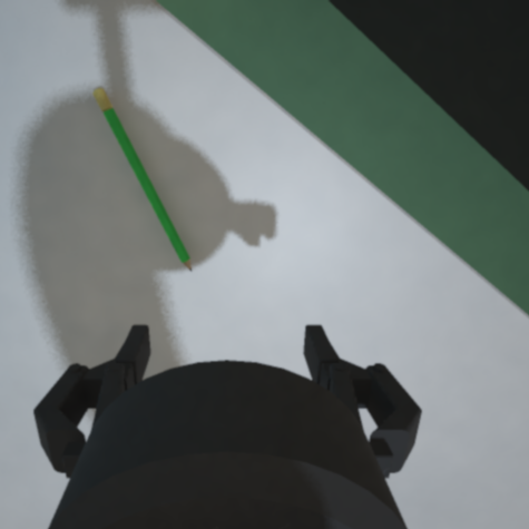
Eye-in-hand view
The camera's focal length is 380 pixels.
left/right distance from the fingertips to the spot at (88, 117)
Reply in plain English. About 8.9 cm to the left, I think.
Does pointing the jaws straight at the pencil require an upward or a downward shift in the gripper camera image? Reply in plain English. It has to go up to point at the pencil.
The pencil, left or right of the fingertips, and how much? Reply in plain English. From here, 5.6 cm to the left.
what's the forward distance to the spot at (260, 256) from the fingertips along the gripper's axis
Reply in plain English. 10.5 cm along the approach axis.
